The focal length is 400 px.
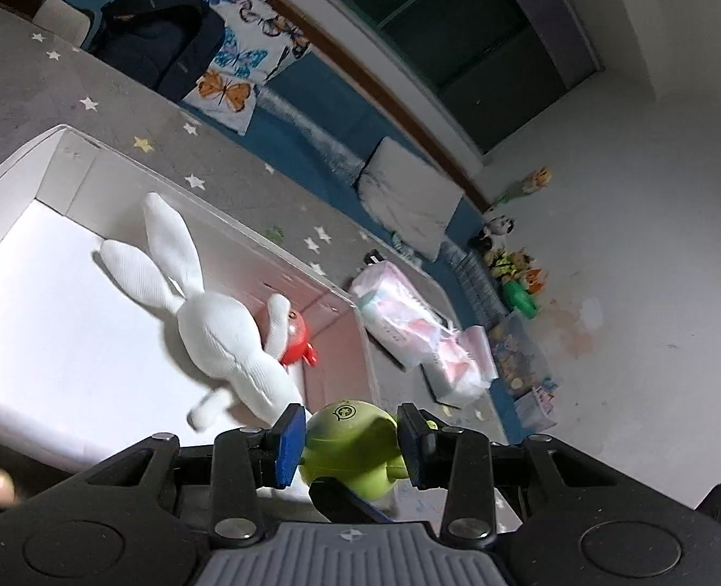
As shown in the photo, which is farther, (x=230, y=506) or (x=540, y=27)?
(x=540, y=27)

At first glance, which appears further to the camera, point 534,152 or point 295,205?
point 534,152

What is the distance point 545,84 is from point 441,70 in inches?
35.22

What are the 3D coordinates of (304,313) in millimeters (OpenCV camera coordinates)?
(-48, 17, 338)

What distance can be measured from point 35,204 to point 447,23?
9.142 feet

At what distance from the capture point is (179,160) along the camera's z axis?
1.287ft

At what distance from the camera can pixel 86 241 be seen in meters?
0.236

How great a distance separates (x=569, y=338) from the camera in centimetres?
201.0

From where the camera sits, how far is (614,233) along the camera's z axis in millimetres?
2015

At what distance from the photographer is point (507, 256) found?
241.5 cm

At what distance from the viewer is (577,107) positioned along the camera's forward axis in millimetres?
2522

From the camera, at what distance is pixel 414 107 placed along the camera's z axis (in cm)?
244.9

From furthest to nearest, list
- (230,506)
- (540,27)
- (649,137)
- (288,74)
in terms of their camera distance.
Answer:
(540,27) → (649,137) → (288,74) → (230,506)

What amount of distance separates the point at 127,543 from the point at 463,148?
3086 mm

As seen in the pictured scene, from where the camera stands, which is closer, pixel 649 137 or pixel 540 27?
pixel 649 137

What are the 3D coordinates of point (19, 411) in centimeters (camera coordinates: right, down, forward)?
(-17.5, 5.7, 14.1)

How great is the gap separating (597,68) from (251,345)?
353.6 centimetres

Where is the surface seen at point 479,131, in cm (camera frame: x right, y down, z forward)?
(93.2, -127.4, 287.1)

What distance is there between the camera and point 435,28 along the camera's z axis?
7.328 feet

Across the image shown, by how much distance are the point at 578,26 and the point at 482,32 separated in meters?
0.822

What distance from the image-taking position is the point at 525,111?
276.6 cm

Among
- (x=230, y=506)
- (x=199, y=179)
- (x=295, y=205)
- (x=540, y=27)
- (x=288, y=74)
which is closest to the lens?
(x=230, y=506)

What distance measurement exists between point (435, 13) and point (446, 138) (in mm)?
937
